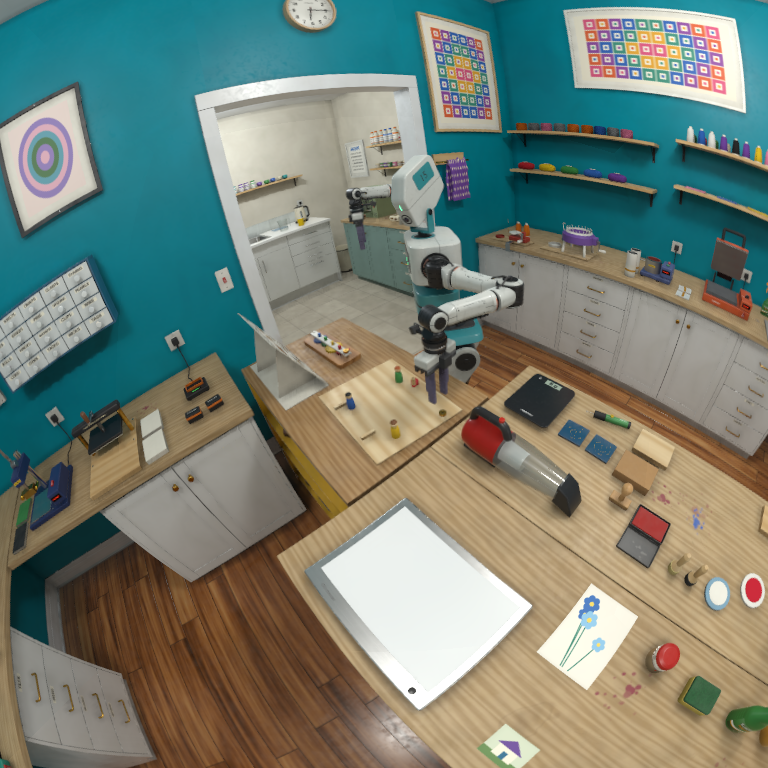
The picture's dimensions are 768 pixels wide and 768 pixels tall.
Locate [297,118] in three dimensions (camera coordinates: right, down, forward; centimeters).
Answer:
(-116.0, -356.1, 350.1)

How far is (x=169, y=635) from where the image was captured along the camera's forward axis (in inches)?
48.09

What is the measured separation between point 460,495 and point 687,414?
6.808 ft

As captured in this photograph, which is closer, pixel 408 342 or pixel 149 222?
pixel 149 222

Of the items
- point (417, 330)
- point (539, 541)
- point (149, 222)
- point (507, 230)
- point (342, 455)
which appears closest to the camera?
point (539, 541)

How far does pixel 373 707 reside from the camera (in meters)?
0.965

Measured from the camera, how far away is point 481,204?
2.426 meters

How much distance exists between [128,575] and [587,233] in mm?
3902

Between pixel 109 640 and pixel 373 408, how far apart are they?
84.50 inches

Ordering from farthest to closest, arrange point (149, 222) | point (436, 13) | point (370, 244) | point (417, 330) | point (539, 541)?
point (370, 244) → point (436, 13) → point (149, 222) → point (417, 330) → point (539, 541)

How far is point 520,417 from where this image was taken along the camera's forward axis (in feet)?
3.307

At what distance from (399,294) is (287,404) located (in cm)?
293.3

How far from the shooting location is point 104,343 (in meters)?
1.250

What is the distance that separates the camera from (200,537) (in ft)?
4.420

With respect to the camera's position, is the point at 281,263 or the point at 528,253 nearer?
the point at 528,253

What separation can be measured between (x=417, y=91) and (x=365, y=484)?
7.468ft

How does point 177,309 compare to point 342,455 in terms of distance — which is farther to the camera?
point 177,309

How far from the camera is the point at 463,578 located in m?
0.641

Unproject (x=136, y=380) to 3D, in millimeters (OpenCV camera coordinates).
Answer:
(-1271, -18, 1432)

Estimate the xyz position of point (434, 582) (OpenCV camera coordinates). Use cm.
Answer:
(10.9, 42.9, 64.6)

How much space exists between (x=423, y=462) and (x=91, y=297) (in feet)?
4.804

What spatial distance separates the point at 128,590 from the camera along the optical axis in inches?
55.75

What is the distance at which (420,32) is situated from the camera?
1.366 metres
